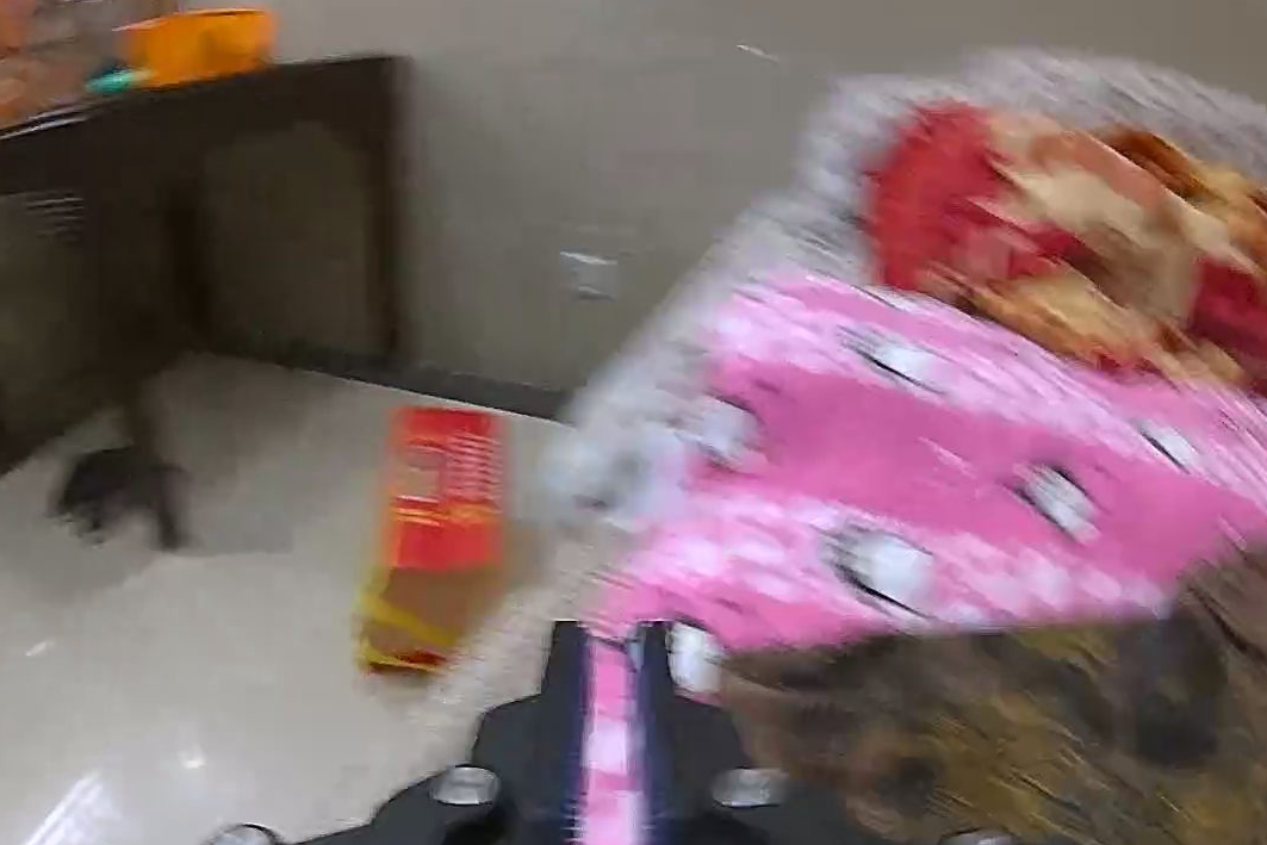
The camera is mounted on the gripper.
- Suppose the image is cut in two down the middle and only the right piece is saved. Is the red box seen at <440, 526> in the saved piece?
A) no
B) yes
- A) no
- If the red box seen at <440, 526> were pushed directly toward the centre of the photo, which way would it move in the image, left or right?
A) right
B) left
- A) right
- Suppose the sleeve cloth seen at <1155, 752> gets bumped leftward in the photo. Does that move it toward the centre?
A) yes
B) no
- A) yes
